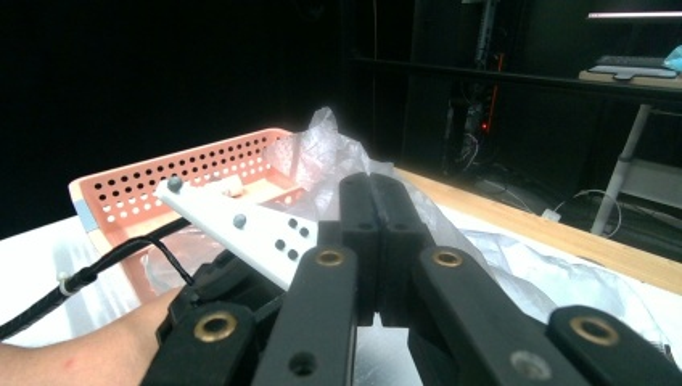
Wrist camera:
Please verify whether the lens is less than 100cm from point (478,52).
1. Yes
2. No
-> 2
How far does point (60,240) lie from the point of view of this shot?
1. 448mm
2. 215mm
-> 1
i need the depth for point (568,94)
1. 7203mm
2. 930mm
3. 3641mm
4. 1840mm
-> 2
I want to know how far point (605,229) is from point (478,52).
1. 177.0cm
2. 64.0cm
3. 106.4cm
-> 3
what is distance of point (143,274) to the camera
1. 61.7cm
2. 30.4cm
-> 2
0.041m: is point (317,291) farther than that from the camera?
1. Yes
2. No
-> 1
